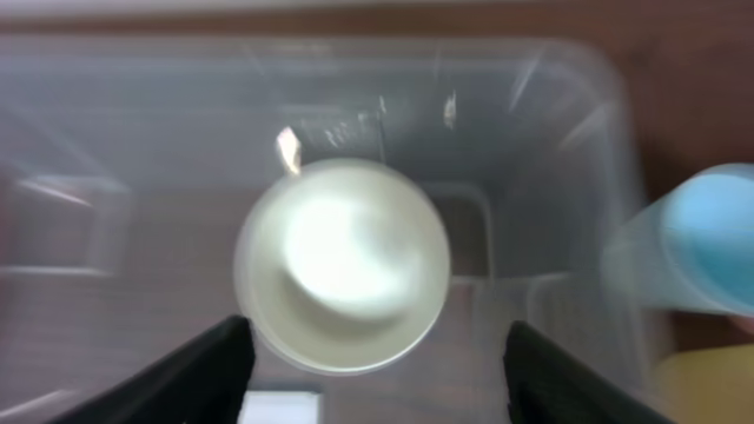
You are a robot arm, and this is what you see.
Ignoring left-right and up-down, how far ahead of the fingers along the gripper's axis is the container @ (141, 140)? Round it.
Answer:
6 inches.
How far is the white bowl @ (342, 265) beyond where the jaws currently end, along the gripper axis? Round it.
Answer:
5 inches.
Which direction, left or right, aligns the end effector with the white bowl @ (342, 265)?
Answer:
Left.
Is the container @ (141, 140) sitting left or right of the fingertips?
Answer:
Left.
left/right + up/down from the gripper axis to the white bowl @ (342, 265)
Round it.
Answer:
Left 1 inch / down 2 inches.
